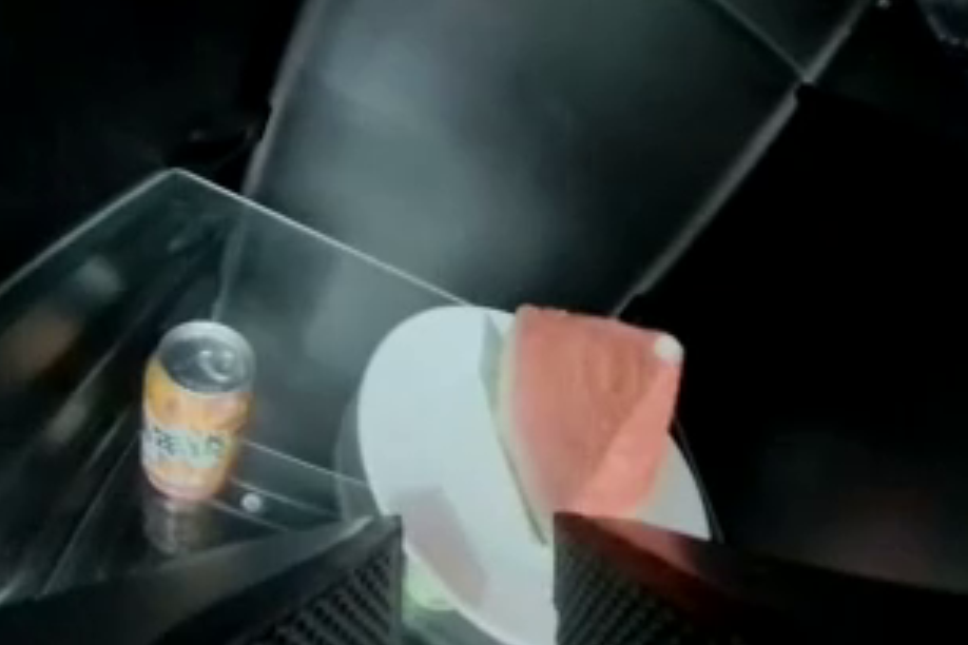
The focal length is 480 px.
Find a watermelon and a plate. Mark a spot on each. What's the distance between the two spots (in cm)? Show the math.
Watermelon: pixel (602, 415), depth ≈ 14.9 cm
Plate: pixel (428, 456), depth ≈ 14.9 cm
Gap across the image ≈ 5.8 cm
Depth gap = 14.9 − 14.9 = 0.0 cm
Straight-line distance = √(gap across the image² + depth gap²) = √(5.8² + 0.0²) = 5.8 cm
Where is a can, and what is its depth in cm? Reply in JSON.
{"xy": [197, 409], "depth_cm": 23.9}
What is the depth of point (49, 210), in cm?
13.4
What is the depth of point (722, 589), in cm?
5.6
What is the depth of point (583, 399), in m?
0.156
